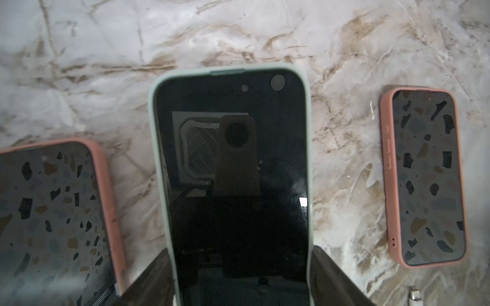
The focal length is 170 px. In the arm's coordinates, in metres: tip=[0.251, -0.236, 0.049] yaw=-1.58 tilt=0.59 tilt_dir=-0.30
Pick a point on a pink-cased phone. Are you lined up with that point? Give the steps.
Pink-cased phone: pixel (62, 171)
Going straight down, the gripper lands at: (233, 233)
Offset right in the image: about -0.107 m
Offset up in the image: about 0.044 m
Image right, in the arm's axes = (cos(yaw), sin(yaw)) = (cos(-1.58), sin(-1.58)) = (-0.009, -1.000)
Image up, in the arm's axes = (-sin(yaw), cos(yaw)) = (1.000, -0.009)
Move = offset right * image right + offset up * image up = -0.107 * (-0.009, -1.000) + 0.044 * (1.000, -0.009) = (0.045, 0.107) m
Goal = tip + move = (0.251, -0.236) + (0.045, 0.107) = (0.296, -0.129) m
Length of the move = sqrt(0.045^2 + 0.107^2) = 0.116 m
Lined up (within 0.02 m)? 0.116 >= 0.02, so no
